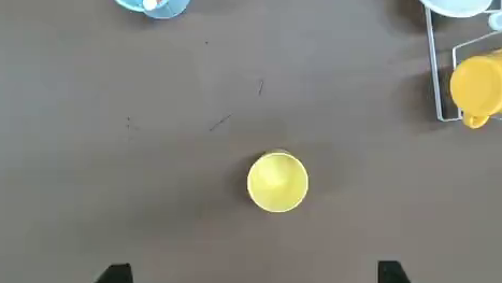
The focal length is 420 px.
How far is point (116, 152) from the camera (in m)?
0.593
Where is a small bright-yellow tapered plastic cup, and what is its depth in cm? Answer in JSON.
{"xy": [276, 181], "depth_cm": 57.1}
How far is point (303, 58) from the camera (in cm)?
58.1
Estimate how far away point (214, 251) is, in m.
0.611
